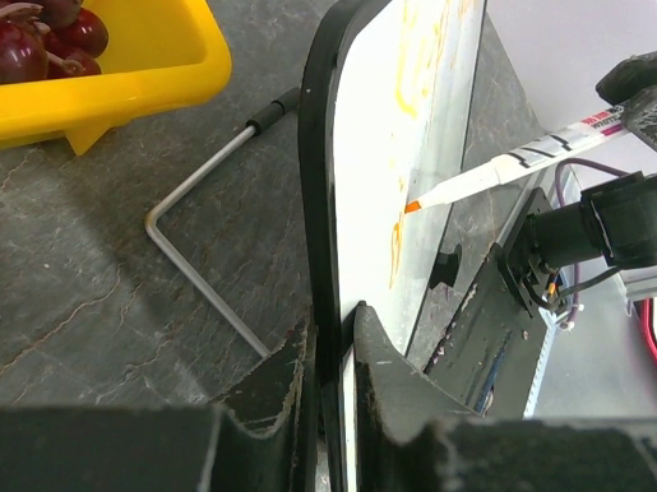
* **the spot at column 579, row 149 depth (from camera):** 169 mm.
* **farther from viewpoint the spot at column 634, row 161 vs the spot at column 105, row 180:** The spot at column 634, row 161.
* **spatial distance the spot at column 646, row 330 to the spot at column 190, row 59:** 836 mm.
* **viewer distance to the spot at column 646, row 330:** 778 mm.
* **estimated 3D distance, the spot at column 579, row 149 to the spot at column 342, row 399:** 116 mm.
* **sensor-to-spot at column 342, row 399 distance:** 141 mm.
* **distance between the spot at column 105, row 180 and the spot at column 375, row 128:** 139 mm.
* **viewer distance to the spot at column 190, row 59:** 196 mm.
